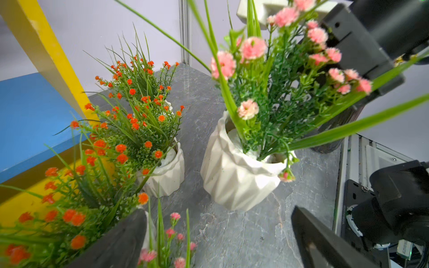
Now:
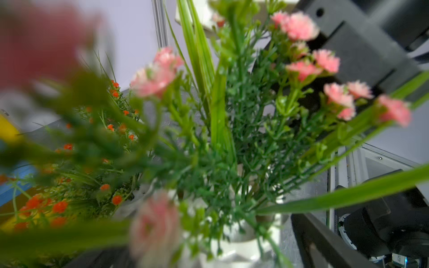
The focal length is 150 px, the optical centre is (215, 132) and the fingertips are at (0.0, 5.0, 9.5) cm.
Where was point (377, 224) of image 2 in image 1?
[385, 207]
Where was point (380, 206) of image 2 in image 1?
[390, 192]
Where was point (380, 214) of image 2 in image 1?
[389, 198]
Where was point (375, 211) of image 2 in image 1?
[385, 194]
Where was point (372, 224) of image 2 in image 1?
[380, 208]
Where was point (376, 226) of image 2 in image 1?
[384, 209]
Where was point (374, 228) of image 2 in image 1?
[382, 211]
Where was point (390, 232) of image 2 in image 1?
[397, 215]
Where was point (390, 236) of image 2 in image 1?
[397, 219]
